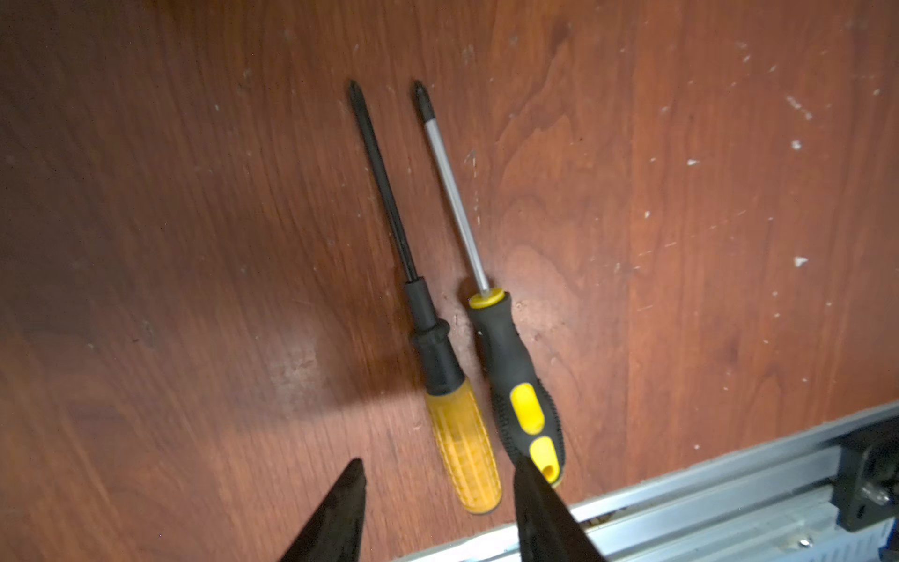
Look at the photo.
sideways offset of the screwdriver at <529, 426> from fingertips (millimeters; positive means right): 34
TCP advance needed to reach the screwdriver at <529, 426> (millimeters): 27
